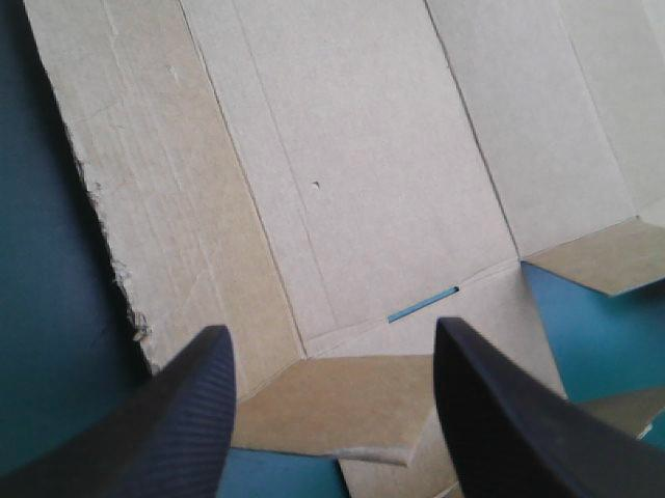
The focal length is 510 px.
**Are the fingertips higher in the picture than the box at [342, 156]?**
no

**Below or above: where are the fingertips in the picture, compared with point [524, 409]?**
above

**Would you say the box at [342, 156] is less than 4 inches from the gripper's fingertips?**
no

